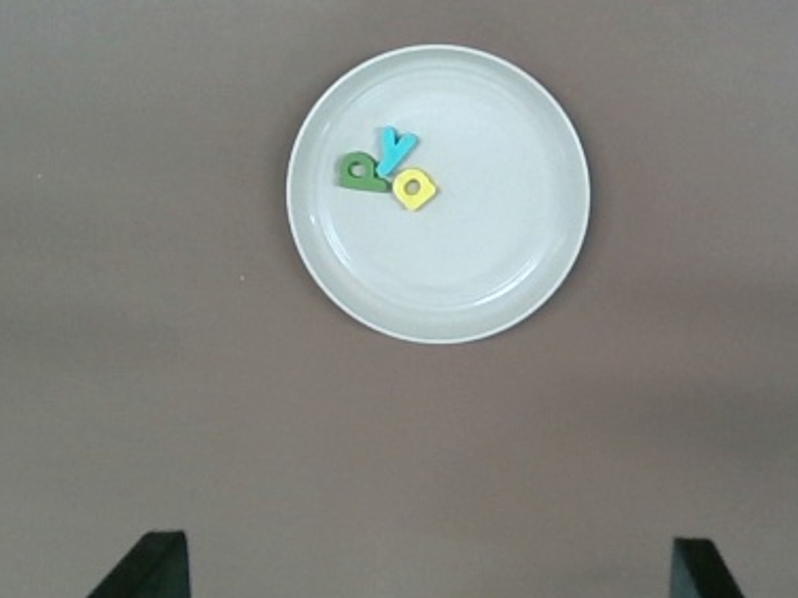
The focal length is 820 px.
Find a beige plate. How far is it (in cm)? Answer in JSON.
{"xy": [491, 236], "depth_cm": 56.7}
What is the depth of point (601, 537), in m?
0.62
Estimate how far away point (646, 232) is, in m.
0.57
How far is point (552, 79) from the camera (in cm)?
54.7
